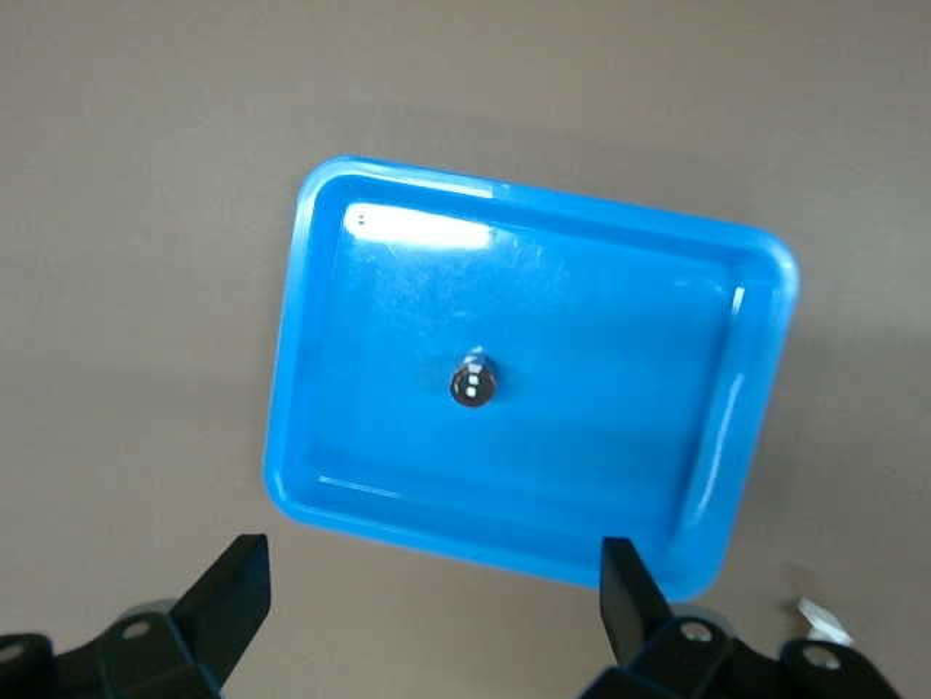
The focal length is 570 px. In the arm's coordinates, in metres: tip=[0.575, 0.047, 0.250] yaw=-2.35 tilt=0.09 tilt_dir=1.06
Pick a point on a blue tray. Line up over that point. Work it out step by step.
Blue tray: at (629, 326)
Spot straight below the gripper: (487, 400)
Offset right in the picture ≈ 0.101 m
Offset up in the picture ≈ 0.054 m
Picture right, in the arm's axes = (cos(yaw), sin(yaw)) = (cos(-2.35), sin(-2.35)) = (-0.703, -0.711)
Picture up, in the arm's axes = (-sin(yaw), cos(yaw)) = (0.711, -0.703)
Move = offset right × picture right + offset up × picture up = 0.101 × (-0.703, -0.711) + 0.054 × (0.711, -0.703) = (-0.033, -0.110) m
Goal = tip + move = (0.575, 0.047) + (-0.033, -0.110) = (0.542, -0.063) m
Length of the move = √((-0.033)² + (-0.110)²) = 0.115 m
Lined up already (within 0.02 m)? 0.115 ≥ 0.02, so no
